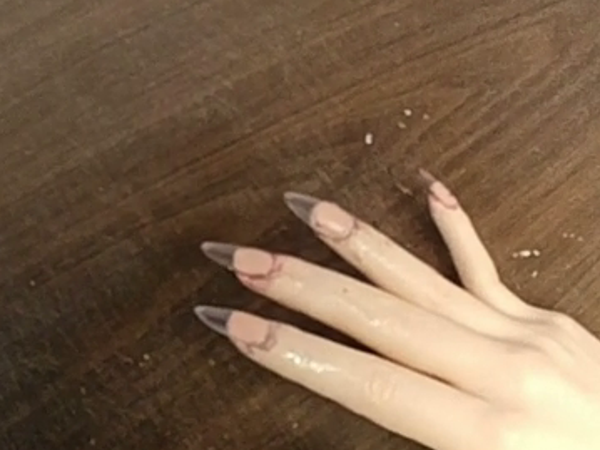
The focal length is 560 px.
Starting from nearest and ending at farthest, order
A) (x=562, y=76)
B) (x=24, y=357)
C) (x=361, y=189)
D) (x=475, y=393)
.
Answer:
(x=475, y=393) < (x=24, y=357) < (x=361, y=189) < (x=562, y=76)

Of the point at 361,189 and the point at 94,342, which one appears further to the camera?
the point at 361,189

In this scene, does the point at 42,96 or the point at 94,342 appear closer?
the point at 94,342

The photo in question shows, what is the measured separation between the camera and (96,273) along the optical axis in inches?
7.64

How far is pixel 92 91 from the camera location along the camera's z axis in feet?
0.726

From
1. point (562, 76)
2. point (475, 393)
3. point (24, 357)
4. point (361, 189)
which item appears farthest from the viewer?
point (562, 76)

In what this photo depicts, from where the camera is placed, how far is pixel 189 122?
21.8 cm

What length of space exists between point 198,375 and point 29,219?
9.0 centimetres

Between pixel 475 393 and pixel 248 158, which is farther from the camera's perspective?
pixel 248 158

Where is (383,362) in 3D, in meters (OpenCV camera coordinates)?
(0.024, 0.038, 0.156)

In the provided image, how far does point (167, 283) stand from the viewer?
19.5cm

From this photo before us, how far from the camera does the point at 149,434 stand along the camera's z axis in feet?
0.577

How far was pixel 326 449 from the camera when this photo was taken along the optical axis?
0.586 feet

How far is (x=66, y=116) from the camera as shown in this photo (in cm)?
21.6

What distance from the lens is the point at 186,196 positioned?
20.7 centimetres

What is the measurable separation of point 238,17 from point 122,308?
13.6 centimetres

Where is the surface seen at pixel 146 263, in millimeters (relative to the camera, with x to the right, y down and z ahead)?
(-55, 14, 197)

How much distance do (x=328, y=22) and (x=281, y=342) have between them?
0.153 m

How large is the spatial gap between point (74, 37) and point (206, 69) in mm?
65

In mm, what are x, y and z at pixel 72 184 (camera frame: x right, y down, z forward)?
(-87, -17, 206)

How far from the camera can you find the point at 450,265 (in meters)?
0.204

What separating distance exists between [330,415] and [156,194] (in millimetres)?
102

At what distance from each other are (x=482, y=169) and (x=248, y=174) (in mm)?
93
